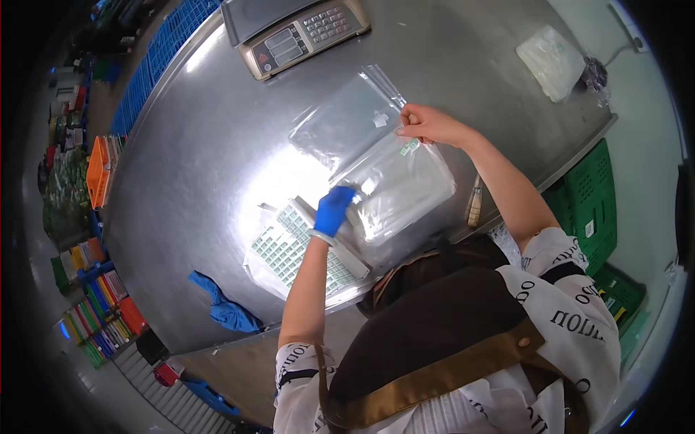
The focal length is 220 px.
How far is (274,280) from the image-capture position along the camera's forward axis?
22.61 inches

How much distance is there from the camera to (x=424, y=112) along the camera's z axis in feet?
1.096

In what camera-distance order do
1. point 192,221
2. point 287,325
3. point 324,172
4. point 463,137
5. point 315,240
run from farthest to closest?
1. point 192,221
2. point 324,172
3. point 315,240
4. point 287,325
5. point 463,137

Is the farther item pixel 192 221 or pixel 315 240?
pixel 192 221

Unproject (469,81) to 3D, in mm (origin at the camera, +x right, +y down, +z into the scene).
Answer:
(270, -312, 399)

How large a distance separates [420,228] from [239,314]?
603 mm

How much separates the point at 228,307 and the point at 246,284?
129 millimetres

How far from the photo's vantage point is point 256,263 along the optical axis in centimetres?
56.5

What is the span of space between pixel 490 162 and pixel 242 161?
0.545m

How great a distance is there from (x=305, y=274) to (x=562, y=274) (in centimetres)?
41.4

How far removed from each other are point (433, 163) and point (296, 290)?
381 millimetres

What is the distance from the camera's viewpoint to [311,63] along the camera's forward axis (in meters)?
0.442

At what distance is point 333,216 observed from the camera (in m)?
0.433

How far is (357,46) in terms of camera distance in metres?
0.421

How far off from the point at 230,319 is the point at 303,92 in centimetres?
70.9

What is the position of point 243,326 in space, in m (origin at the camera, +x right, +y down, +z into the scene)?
(-0.360, 0.363, 0.603)

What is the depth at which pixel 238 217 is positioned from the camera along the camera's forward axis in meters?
0.545

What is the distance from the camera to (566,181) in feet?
1.290

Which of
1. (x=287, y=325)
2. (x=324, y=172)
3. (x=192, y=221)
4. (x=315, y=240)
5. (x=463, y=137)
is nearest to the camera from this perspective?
(x=463, y=137)

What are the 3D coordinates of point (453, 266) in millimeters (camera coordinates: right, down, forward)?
(171, 87, 349)

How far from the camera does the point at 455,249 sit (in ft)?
1.324

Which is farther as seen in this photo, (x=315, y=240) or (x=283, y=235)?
(x=283, y=235)
